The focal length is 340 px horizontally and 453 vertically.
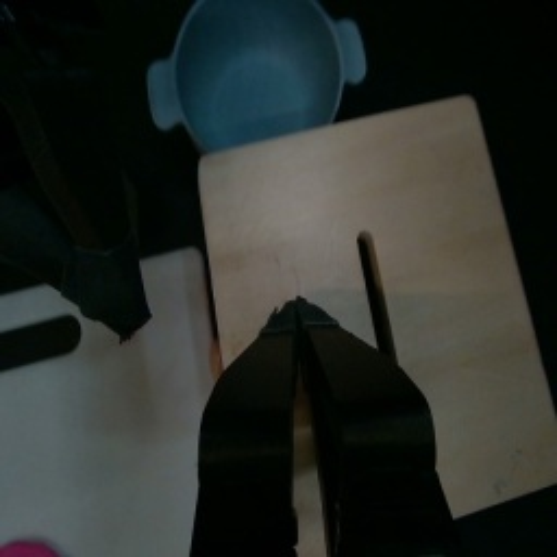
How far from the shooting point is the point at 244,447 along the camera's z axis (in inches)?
2.81

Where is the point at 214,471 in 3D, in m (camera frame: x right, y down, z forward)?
(-0.013, 0.030, 0.071)

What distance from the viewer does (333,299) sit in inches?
5.68

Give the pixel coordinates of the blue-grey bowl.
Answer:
(257, 79)

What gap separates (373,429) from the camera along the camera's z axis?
72 millimetres

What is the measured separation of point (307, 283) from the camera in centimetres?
14.4

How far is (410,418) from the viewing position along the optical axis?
0.237 feet

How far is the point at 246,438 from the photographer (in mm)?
72

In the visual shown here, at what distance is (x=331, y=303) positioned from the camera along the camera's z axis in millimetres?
144

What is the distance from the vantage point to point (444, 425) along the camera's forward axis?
0.141 m
